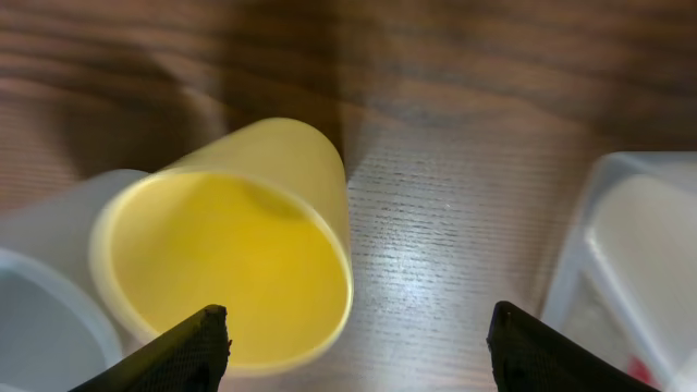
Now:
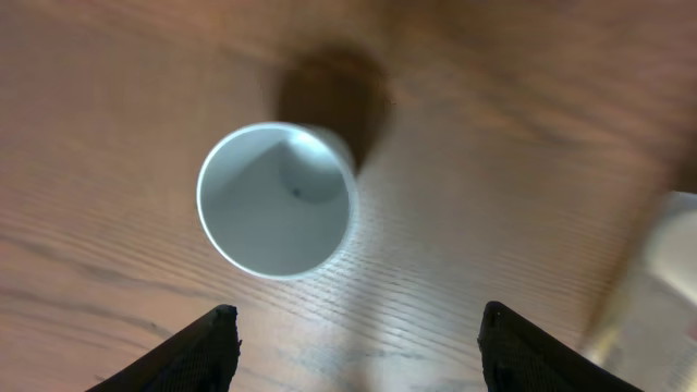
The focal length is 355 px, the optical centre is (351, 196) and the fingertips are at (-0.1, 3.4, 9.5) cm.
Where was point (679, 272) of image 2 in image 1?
[616, 262]
